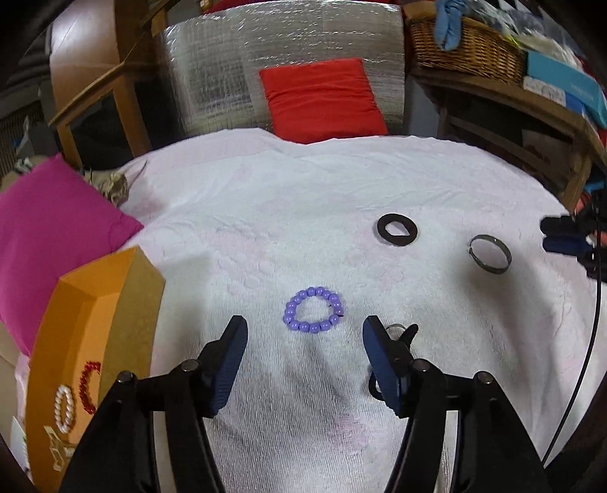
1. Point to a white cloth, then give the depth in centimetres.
265,228, 29.9 cm
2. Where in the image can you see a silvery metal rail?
Not visible
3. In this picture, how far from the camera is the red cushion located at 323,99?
65.6 cm
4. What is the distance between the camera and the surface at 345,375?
16.2 cm
